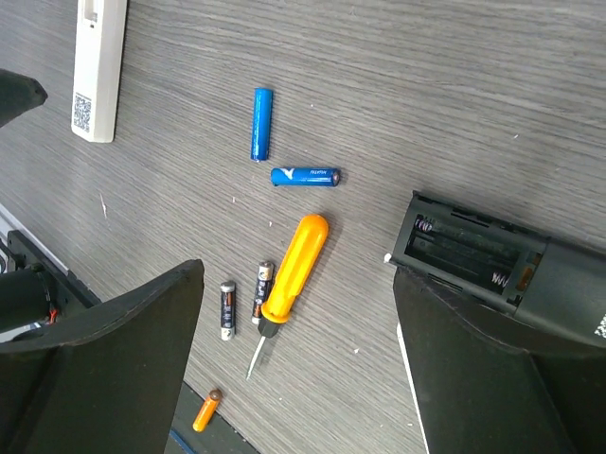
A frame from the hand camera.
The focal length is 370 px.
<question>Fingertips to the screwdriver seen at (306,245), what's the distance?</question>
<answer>Around 62 millimeters.</answer>
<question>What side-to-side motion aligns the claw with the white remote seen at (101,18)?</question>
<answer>150 millimeters left.</answer>
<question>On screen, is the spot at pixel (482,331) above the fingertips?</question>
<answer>No.</answer>
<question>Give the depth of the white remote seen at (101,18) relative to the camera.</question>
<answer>Around 275 millimeters.</answer>
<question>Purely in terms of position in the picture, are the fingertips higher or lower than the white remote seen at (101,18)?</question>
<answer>Lower.</answer>
